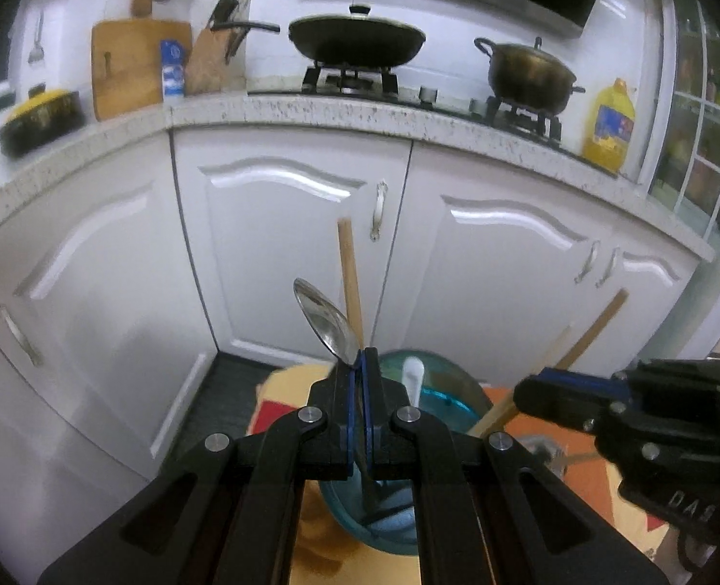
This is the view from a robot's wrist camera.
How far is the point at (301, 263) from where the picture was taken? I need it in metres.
0.599
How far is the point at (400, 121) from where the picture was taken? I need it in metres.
0.380
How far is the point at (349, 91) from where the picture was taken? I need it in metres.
0.556
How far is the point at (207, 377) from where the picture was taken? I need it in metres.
0.817
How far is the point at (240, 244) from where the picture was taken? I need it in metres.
0.587
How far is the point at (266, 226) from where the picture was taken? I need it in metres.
0.552
